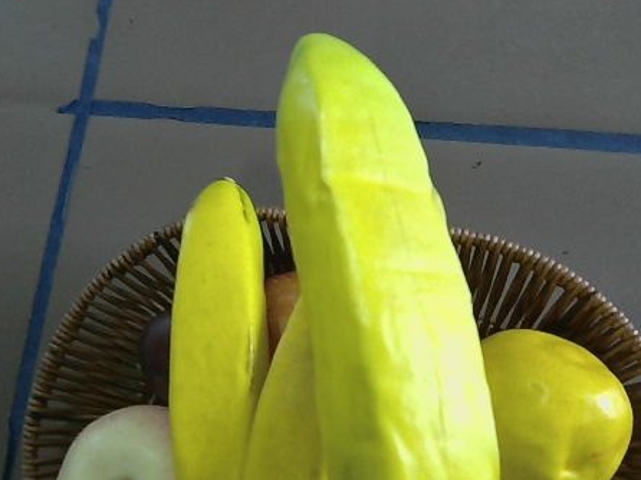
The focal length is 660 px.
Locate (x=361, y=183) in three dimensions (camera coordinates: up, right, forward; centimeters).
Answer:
(1.3, 0.9, 14.8)

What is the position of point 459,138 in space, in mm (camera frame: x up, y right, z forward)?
(55, 75, 361)

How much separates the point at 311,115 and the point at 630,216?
0.773 feet

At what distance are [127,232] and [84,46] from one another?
0.127 m

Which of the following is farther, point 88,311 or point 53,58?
point 53,58

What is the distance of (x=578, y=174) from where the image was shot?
0.341 meters

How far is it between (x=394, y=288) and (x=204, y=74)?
303 millimetres

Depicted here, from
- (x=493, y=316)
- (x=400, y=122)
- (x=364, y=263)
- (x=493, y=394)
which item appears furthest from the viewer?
(x=493, y=316)

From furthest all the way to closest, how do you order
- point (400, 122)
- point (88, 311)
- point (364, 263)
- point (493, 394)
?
point (88, 311)
point (493, 394)
point (400, 122)
point (364, 263)

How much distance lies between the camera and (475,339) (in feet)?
0.462

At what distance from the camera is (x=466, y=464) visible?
12.6 cm

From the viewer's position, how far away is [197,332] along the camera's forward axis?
10.48 inches

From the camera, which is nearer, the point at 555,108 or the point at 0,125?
the point at 555,108

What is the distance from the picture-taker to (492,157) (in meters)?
0.354

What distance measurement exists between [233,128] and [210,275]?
14.3cm

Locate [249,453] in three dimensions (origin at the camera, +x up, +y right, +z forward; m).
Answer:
(-0.080, -0.027, 0.247)

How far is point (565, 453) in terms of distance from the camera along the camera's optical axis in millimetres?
242

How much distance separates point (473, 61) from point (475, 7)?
31 mm

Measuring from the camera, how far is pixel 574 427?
9.54 inches

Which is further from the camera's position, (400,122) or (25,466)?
(25,466)

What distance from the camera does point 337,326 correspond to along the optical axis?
0.137 meters

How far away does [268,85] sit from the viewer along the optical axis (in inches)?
15.55

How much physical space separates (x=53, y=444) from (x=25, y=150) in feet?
0.619
